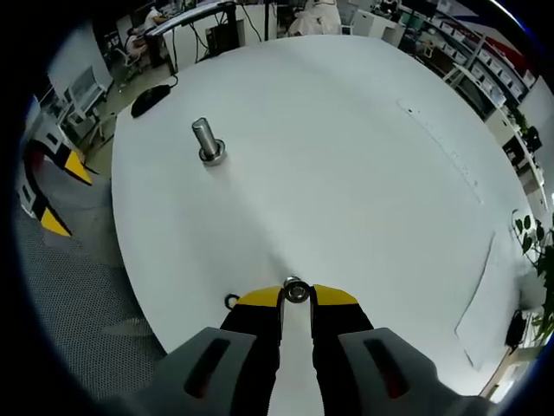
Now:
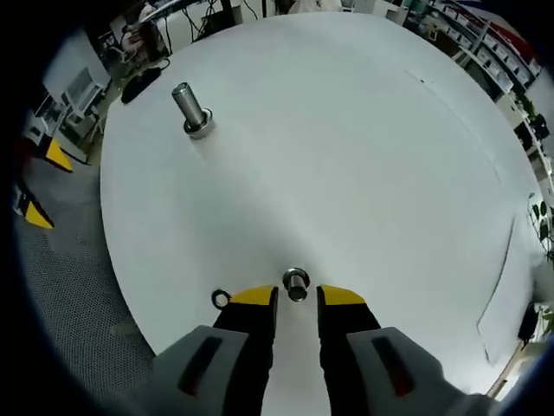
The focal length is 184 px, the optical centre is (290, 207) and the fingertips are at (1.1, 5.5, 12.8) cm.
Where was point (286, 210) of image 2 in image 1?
[285, 230]
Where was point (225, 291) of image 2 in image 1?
[235, 294]
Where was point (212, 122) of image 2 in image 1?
[225, 153]
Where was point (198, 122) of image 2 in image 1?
[212, 153]
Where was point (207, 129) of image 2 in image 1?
[220, 159]
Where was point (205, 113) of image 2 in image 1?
[218, 144]
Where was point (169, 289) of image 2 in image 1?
[182, 294]
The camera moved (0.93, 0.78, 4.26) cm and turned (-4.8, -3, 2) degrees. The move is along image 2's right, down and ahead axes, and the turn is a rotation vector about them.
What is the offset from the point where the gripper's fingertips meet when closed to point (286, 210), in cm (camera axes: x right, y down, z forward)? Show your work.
In image 1: (285, 230)
Lens distortion: small
Corrected for the turn = (285, 230) rotated by (4.8, 3, -2) degrees = (295, 214)
Shift in x = 295 - 286 = 9 px, too small to triangulate
Depth: about 15.5 cm
Right of the camera = (x - centre x) * depth / focal length = (286 - 290) * 15.5 / 184 = -0.3 cm
Down from the camera = (y - centre y) * depth / focal length = (210 - 207) * 15.5 / 184 = 0.3 cm
Offset = (right, down, depth) - fingertips = (-0.3, 0.3, 15.5) - (1.1, 5.5, 12.8) = (-1.4, -5.2, 2.7) cm
Between the fingers? no
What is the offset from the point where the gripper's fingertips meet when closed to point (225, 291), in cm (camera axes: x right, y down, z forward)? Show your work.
In image 1: (235, 294)
Lens distortion: large, but it has little effect on this depth
Corrected for the turn = (235, 294) rotated by (4.8, 3, -2) degrees = (250, 276)
Shift in x = 250 - 225 = 25 px
Pixels from centre = 250 - 290 = -40 px
Depth = (focal length * move right - pixels from centre * move ahead) / shift = (184 * 0.93 - (-40) * 4.26) / 25 = (171.12 - (-170.4)) / 25 = 341.52 / 25 = 13.7 cm
Right of the camera: about -5.5 cm
Down from the camera: about 7.2 cm
Offset = (right, down, depth) - fingertips = (-5.5, 7.2, 13.7) - (1.1, 5.5, 12.8) = (-6.6, 1.7, 0.9) cm
Between the fingers? no
